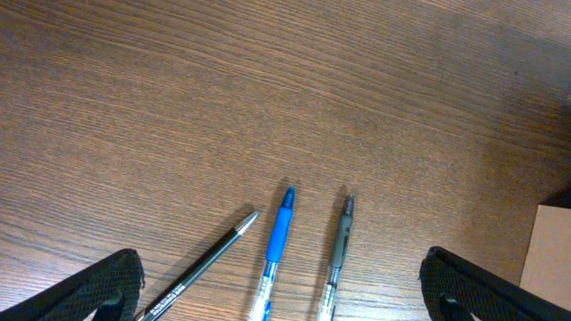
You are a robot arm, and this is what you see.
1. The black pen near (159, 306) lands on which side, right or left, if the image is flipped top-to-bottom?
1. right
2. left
2
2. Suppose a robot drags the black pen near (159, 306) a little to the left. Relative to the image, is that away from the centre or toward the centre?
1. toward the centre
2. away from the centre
2
